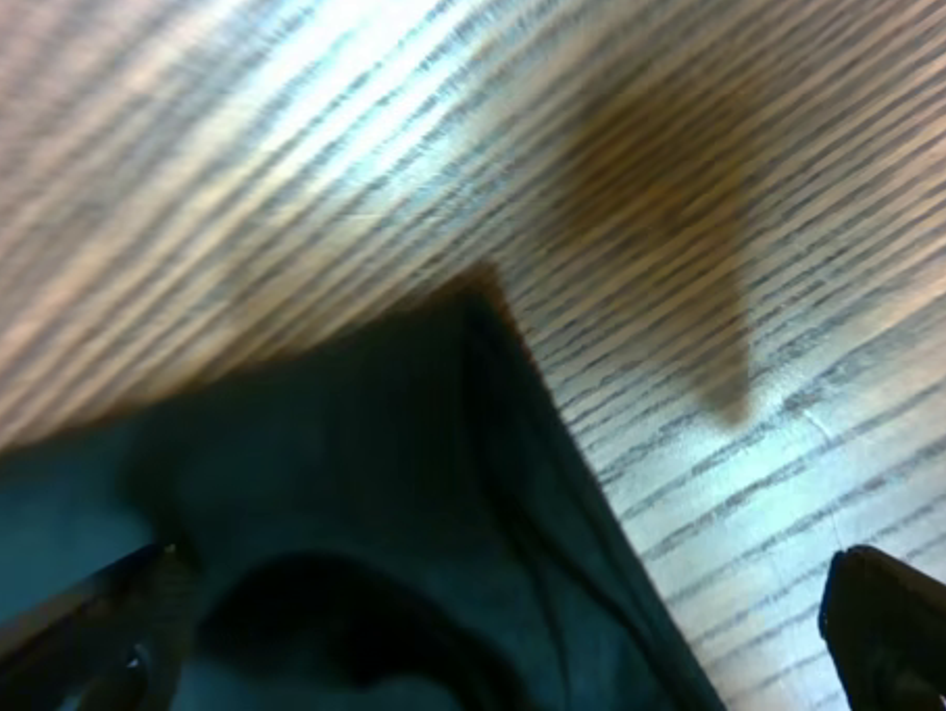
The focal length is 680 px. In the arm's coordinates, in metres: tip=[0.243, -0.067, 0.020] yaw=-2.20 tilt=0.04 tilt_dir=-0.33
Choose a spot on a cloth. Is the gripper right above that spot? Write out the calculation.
Cloth: pixel (363, 478)
Where the gripper would land: (510, 463)
Offset right in the image ≈ -0.026 m
Offset up in the image ≈ -0.004 m
Image right, in the arm's axes = (cos(yaw), sin(yaw)) = (cos(-2.20), sin(-2.20)) = (-0.589, -0.808)
Image up, in the arm's axes = (-sin(yaw), cos(yaw)) = (0.808, -0.589)
Move = offset right * image right + offset up * image up = -0.026 * (-0.589, -0.808) + (-0.004) * (0.808, -0.589) = (0.012, 0.023) m
Target = tip + move = (0.243, -0.067) + (0.012, 0.023) = (0.255, -0.044) m
Length of the move = sqrt(0.012^2 + 0.023^2) = 0.026 m
Lined up (within 0.02 m)? 0.026 >= 0.02, so no
